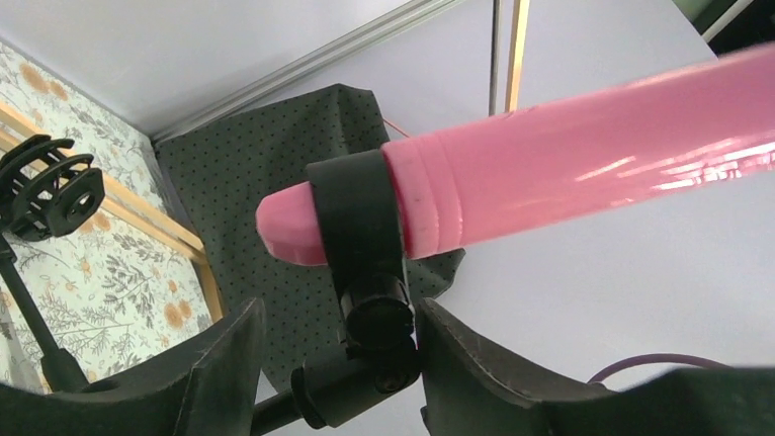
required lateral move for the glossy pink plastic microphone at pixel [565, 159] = right
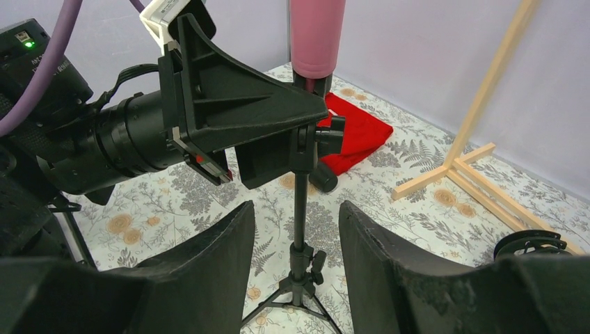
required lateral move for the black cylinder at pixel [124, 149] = left
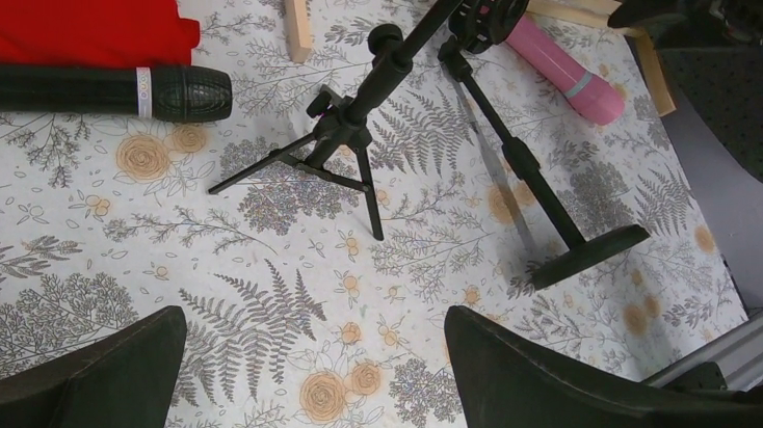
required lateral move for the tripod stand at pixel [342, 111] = right
